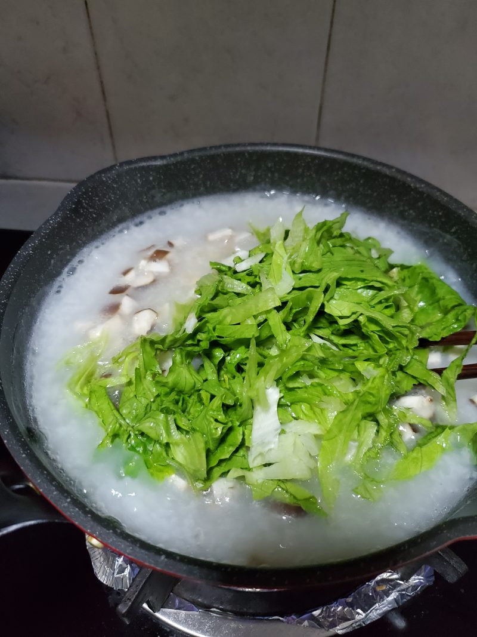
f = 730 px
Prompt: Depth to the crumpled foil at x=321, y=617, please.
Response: 43.0 centimetres

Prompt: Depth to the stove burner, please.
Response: 42.4 centimetres

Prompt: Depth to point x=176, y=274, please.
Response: 51.0 centimetres

